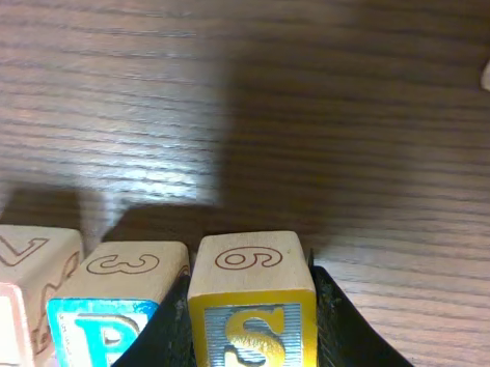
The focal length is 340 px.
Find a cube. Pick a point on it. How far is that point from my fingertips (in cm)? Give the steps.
Where the fingertips would meet: at (242, 302), depth ≈ 9.5 cm
Cube: at (251, 290), depth ≈ 7.6 cm
Forward = object depth - fingertip depth = 7.6 - 9.5 = -1.9 cm
Right of the fingertips ≈ 0.2 cm
Down from the fingertips ≈ -0.9 cm
Distance = √(forward² + right² + down²) = √((-1.9)² + 0.2² + (-0.9)²) = 2.1 cm
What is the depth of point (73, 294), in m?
0.08
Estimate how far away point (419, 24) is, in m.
0.09
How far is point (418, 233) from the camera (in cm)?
10.2
